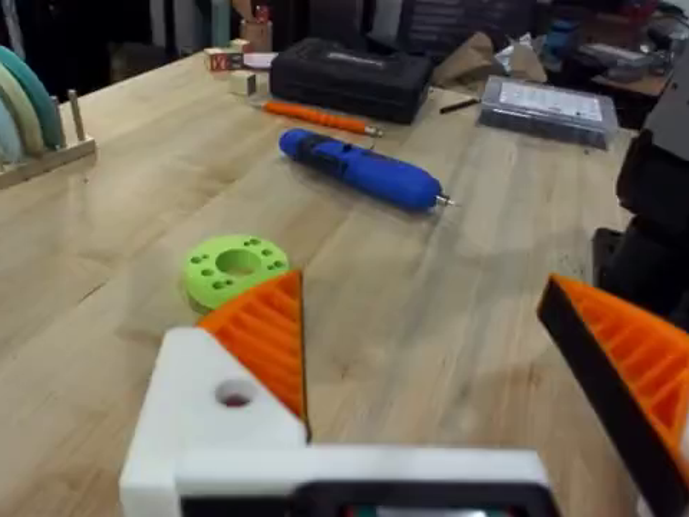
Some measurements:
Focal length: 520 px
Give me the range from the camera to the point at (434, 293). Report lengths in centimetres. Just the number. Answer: 46.5
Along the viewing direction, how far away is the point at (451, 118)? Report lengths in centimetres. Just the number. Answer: 84.0
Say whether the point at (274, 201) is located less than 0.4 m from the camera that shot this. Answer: No
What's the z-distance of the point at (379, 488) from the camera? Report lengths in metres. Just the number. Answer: 0.106
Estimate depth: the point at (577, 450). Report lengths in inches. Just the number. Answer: 13.8
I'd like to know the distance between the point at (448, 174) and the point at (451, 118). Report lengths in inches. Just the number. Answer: 8.3
